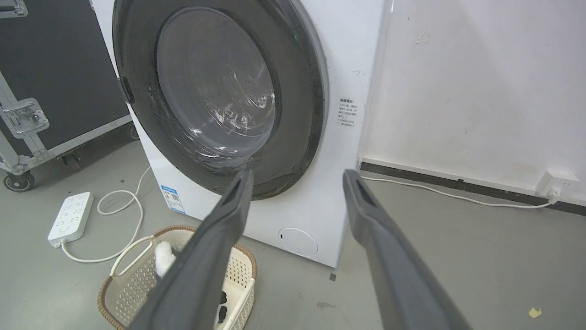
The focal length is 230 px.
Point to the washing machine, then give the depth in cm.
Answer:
(348, 59), 33.2 cm

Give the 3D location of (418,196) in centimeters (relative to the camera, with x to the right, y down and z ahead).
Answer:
(50.1, 13.6, 89.0)

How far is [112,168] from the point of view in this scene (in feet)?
3.52

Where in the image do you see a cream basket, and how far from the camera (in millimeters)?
(237, 275), 562 millimeters

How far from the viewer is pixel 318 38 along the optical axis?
33.3cm

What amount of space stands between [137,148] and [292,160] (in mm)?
1194

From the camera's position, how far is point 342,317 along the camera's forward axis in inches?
21.13

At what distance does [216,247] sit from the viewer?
0.237 feet

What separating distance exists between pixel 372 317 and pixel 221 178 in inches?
19.35

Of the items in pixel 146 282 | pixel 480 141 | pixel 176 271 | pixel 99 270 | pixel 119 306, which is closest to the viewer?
pixel 176 271

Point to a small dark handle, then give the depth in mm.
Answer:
(126, 90), 504 mm

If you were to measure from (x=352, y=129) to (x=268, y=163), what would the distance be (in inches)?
6.85

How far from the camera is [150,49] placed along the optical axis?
46.5cm

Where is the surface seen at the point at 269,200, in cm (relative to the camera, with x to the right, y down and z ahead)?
(-5.7, 9.5, 56.0)

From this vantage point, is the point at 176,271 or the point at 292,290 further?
the point at 292,290

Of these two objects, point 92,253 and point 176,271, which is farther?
point 92,253

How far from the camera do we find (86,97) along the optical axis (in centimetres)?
97.8

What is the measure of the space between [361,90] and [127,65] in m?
0.50

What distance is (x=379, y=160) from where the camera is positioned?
0.96 meters

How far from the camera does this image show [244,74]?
453mm
